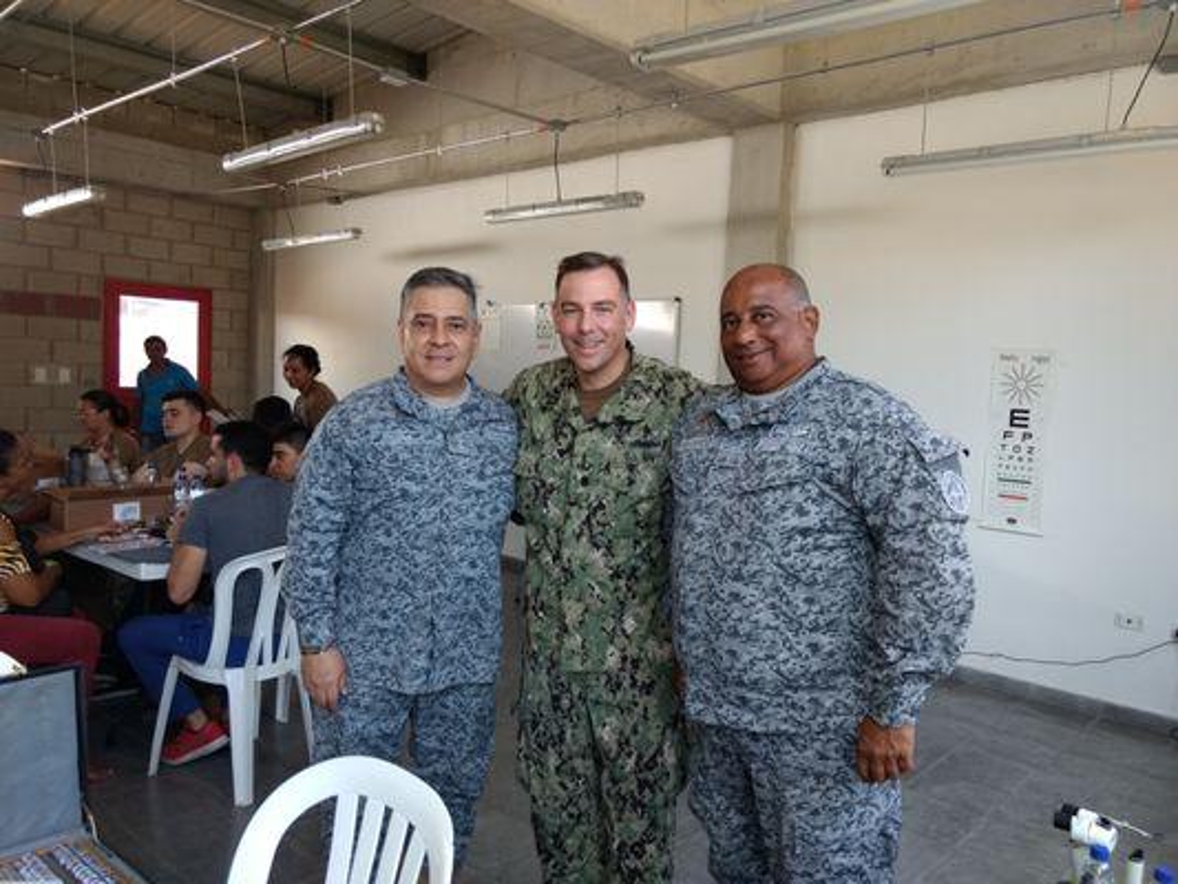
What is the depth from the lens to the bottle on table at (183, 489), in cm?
374.8
